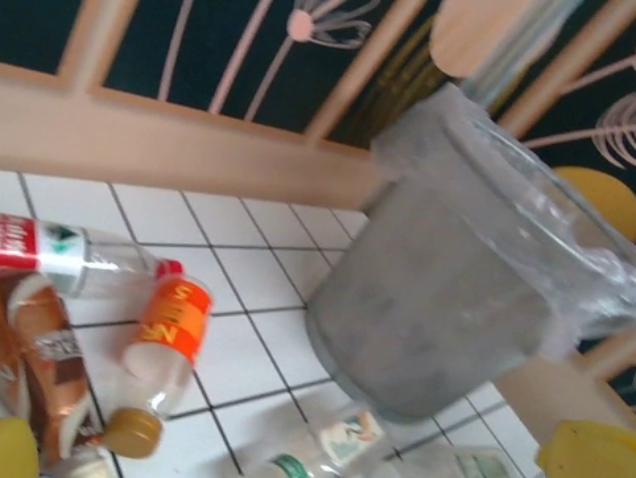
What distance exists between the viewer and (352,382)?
1.888ft

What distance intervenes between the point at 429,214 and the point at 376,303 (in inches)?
4.29

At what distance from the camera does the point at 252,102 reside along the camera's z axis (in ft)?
2.13

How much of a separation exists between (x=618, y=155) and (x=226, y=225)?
0.56 metres

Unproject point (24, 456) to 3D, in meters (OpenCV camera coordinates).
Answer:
(-0.052, 0.038, 0.087)

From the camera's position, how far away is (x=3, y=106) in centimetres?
47.2

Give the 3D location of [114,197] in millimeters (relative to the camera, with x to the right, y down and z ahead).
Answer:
(-233, -48, 583)

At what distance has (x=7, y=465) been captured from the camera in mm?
81

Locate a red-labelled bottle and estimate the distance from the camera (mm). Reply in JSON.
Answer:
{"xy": [9, 244], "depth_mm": 378}

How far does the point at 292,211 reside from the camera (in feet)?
2.66

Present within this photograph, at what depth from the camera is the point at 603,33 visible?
0.78 meters

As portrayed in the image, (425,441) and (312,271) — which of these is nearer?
(425,441)

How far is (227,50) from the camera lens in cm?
57.1

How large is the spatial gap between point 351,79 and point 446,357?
1.288ft

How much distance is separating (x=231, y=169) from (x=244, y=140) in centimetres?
4.9

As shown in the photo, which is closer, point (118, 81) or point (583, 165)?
point (118, 81)

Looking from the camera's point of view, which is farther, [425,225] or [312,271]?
[312,271]

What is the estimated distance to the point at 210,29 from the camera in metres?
0.54
